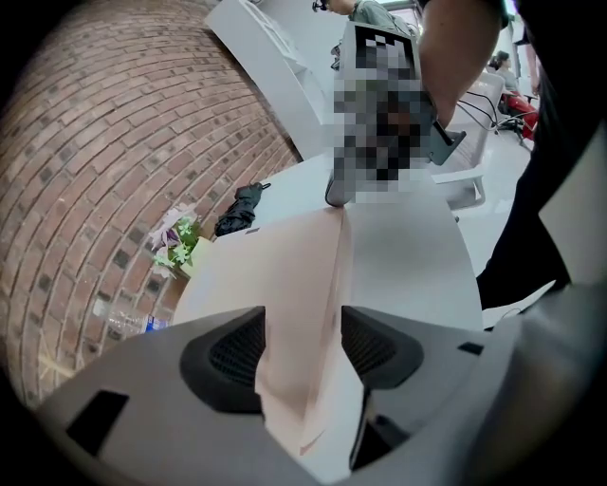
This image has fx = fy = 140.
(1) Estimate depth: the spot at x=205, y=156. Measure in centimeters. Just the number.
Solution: 46.1
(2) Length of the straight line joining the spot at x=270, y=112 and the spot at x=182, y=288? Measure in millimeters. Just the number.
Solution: 1203
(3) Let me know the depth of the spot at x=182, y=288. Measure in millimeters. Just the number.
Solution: 361
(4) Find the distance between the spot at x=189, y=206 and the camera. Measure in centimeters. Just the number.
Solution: 35.9
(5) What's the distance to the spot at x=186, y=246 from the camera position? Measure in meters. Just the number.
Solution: 0.309
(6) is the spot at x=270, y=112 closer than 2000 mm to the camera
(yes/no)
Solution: yes
